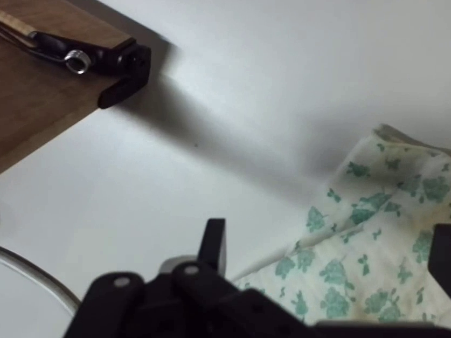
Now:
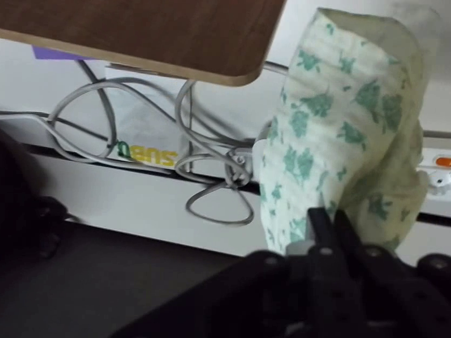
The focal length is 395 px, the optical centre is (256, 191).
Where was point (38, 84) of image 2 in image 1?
out of view
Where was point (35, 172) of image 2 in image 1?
out of view
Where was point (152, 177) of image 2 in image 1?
out of view
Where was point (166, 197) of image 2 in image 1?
out of view
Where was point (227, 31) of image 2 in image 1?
out of view
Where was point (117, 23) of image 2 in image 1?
out of view
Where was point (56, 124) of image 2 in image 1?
out of view
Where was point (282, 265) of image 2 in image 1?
on the gripper
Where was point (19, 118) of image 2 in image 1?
out of view
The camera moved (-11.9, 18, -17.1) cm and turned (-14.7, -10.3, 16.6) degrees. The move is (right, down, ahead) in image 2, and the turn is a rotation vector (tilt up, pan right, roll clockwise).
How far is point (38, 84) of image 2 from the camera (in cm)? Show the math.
Match in image 1: out of view, so can't triangulate
Estimated depth: about 60.9 cm
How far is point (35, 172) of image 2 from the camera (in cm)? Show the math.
Match in image 1: out of view, so can't triangulate
Estimated depth: about 73.1 cm
